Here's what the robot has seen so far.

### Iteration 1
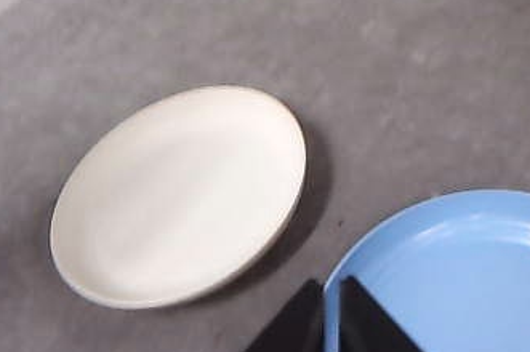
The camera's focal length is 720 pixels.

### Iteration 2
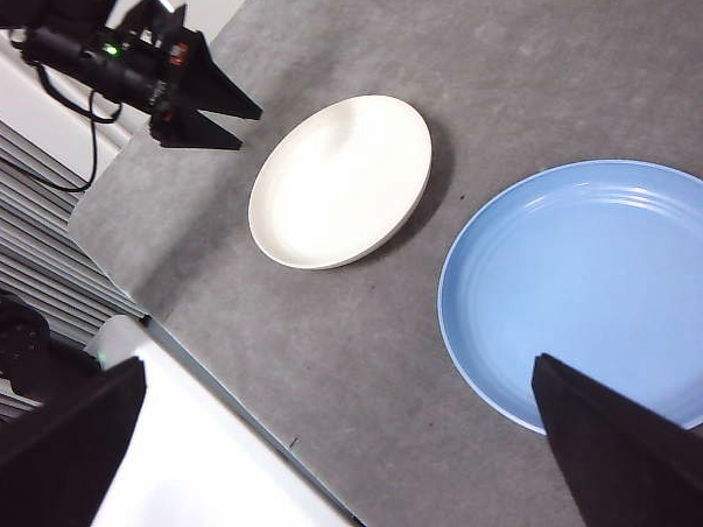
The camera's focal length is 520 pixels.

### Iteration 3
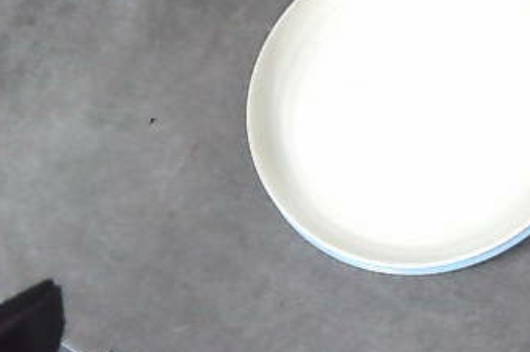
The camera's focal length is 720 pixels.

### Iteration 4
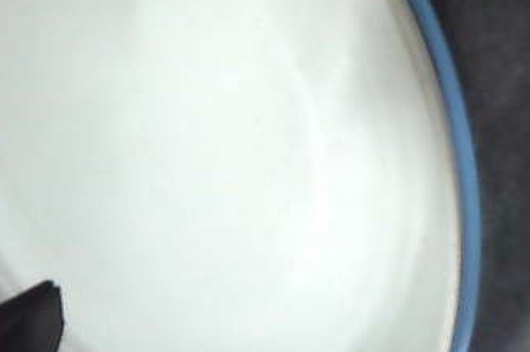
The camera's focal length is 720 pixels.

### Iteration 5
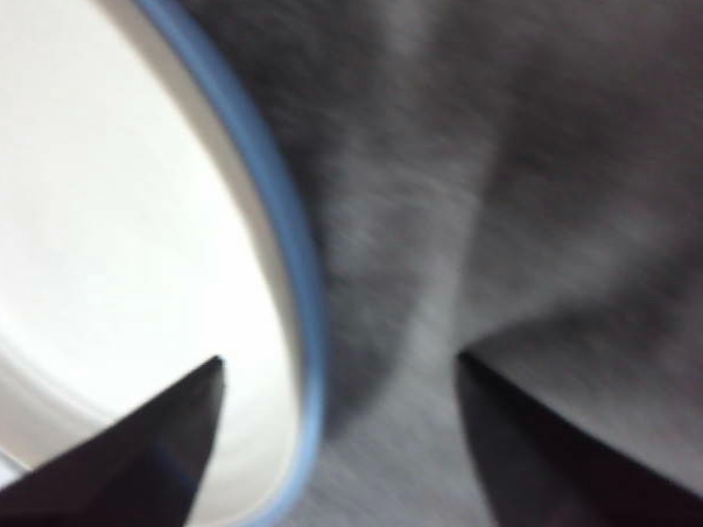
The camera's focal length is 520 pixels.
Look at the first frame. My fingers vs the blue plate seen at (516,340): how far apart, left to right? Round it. right by 10 centimeters
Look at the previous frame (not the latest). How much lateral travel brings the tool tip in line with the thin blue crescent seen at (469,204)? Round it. right by 3 centimeters
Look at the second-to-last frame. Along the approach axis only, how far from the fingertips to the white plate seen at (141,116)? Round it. 9 centimeters
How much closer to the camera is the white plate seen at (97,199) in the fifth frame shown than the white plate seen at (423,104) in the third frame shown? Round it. 29 centimeters
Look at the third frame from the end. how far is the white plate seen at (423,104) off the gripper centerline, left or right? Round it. right by 6 centimeters
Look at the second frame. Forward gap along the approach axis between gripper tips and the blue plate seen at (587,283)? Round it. 22 centimeters
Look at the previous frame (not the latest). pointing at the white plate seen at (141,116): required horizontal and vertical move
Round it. left by 5 centimeters and up by 0 centimeters
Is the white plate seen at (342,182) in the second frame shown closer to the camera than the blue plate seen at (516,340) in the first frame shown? no
